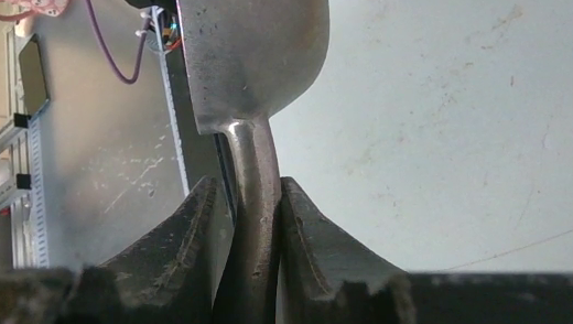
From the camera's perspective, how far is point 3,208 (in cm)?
87.3

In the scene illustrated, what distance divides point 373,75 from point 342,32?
0.061m

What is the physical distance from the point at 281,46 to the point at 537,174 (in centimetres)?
32.6

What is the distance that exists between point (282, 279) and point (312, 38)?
6.0 centimetres

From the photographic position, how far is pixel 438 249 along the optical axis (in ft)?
1.349

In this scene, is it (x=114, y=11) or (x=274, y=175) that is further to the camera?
(x=114, y=11)

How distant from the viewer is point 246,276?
0.106 m

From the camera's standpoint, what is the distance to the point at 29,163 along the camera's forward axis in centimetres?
83.8

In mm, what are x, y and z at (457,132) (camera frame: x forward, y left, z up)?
(411, -144, 25)

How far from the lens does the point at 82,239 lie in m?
0.707

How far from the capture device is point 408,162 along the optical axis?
43.3cm

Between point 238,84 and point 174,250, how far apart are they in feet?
0.140

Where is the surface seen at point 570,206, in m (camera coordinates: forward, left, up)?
(0.361, -0.205, -0.032)

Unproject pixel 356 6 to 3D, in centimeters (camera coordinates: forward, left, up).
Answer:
(48.0, -7.1, 15.9)

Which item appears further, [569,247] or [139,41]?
[139,41]

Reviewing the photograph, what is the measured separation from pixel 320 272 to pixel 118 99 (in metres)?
0.680

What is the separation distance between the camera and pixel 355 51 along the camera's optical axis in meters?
0.474

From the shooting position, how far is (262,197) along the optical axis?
4.57 inches

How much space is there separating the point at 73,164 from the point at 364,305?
0.790 meters

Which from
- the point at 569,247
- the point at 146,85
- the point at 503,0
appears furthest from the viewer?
the point at 146,85

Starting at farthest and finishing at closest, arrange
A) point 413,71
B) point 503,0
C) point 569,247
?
point 413,71 → point 503,0 → point 569,247

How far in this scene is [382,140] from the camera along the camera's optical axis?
17.67 inches

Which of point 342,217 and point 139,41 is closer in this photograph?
point 342,217
